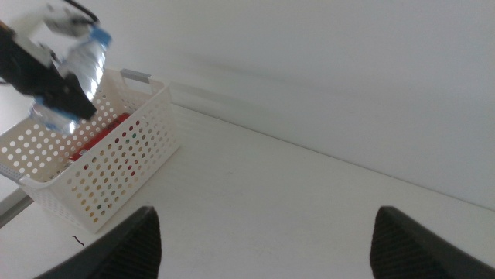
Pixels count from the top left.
**Point to a bottle, then give the depth in inches. It may not be in the frame, in which case answer "NOT_FOUND".**
<83, 63>, 18.8 inches

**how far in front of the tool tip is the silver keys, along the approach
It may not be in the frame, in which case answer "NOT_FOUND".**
NOT_FOUND

